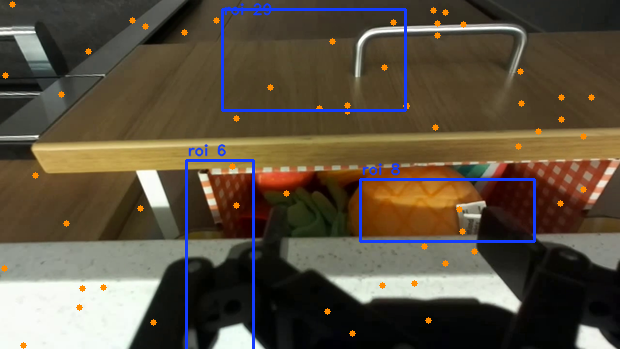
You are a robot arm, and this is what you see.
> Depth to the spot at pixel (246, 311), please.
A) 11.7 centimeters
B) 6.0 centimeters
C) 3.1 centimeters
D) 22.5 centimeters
A
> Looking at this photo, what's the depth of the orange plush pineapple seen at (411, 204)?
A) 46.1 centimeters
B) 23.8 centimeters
B
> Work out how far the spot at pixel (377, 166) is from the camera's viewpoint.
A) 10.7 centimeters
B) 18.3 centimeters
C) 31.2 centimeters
B
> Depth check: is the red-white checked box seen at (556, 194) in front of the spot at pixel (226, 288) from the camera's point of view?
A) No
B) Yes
A
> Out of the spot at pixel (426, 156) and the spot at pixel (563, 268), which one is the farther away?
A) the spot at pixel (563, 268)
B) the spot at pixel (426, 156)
B
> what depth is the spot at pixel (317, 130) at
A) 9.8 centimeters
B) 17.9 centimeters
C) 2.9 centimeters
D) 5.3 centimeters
B
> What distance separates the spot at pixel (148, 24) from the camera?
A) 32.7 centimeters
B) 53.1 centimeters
B
